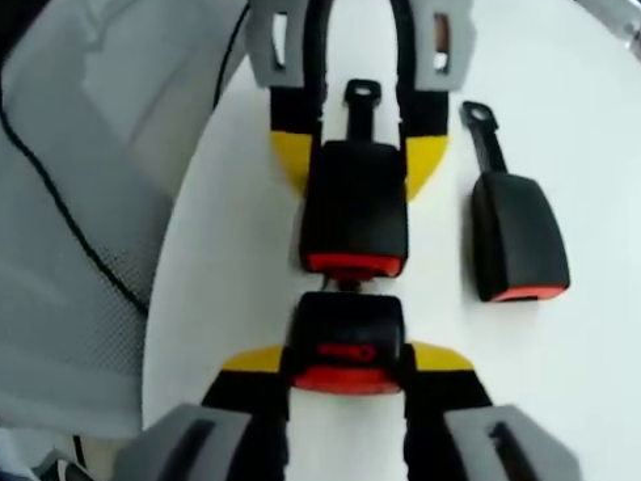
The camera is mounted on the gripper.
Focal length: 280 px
Checking: how far is pixel 506,285 from my camera right now? Measure in cm. A rough figure will do. Answer in JSON.
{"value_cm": 10}
is pixel 387,58 further away than 49 cm from cam
Answer in JSON.
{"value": false}
What's the camera's distance to pixel 325,359? Measure in cm. A rough figure will do. Answer in JSON.
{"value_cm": 11}
Judging by depth only, is pixel 424,144 nearer to the viewer than pixel 568,193? Answer in JSON.
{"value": true}
Report the depth value at pixel 328,399. Measure in cm. A rough figure will do. Answer in JSON.
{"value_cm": 12}
Would you say pixel 292,442 lies more than 30 cm from where the camera is? Answer in JSON.
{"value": false}
Judging from the image, how far is pixel 328,399 from pixel 568,193? Measure in cm. A rough figure will do. Answer in JSON.
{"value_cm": 22}
